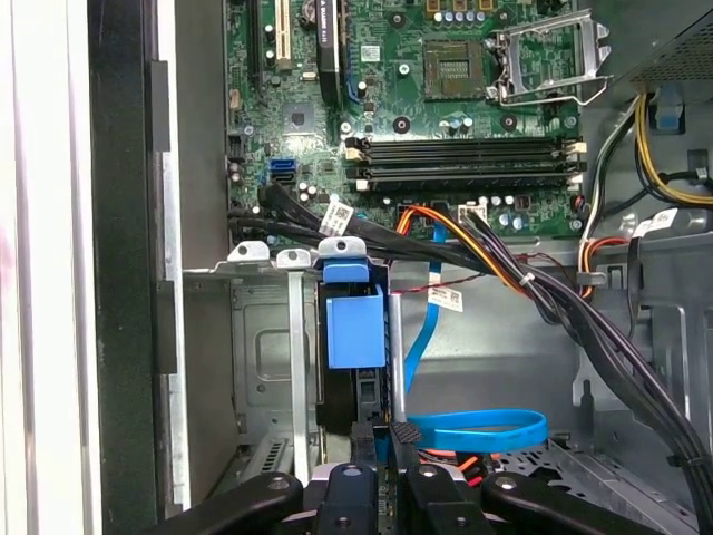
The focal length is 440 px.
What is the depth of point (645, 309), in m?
0.26
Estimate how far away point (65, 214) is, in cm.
14.3
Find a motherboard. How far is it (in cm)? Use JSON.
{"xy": [446, 100], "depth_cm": 30.8}
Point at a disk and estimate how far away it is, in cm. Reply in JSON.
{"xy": [354, 328], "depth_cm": 16.3}
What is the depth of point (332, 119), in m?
0.31
